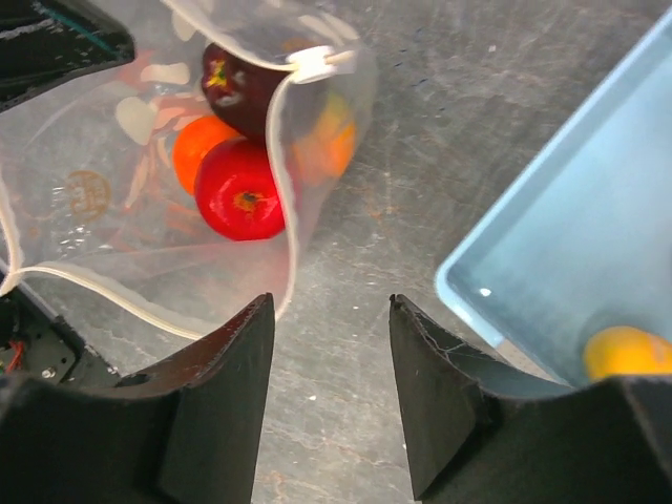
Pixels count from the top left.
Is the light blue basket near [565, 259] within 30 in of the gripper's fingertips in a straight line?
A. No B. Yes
B
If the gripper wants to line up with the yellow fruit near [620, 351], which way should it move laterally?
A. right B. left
A
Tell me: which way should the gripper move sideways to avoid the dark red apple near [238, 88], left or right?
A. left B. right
B
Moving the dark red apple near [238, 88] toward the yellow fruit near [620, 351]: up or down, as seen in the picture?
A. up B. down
B
